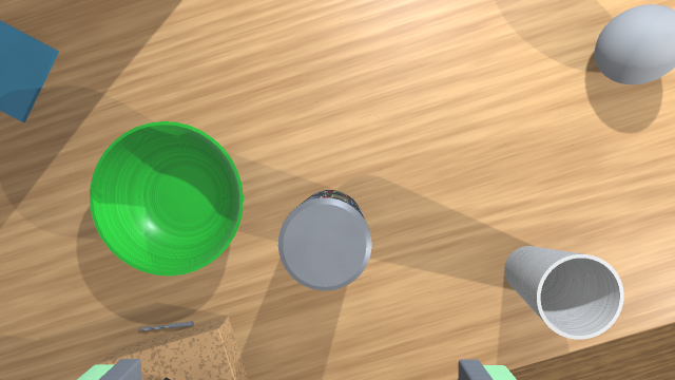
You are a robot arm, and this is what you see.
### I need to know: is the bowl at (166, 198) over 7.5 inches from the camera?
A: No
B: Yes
B

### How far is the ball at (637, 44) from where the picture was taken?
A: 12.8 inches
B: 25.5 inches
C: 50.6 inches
A

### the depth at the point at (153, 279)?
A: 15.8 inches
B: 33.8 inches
A

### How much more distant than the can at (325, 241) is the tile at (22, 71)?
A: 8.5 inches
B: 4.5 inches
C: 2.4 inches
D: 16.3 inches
B

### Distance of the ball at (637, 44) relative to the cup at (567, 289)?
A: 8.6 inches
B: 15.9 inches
A

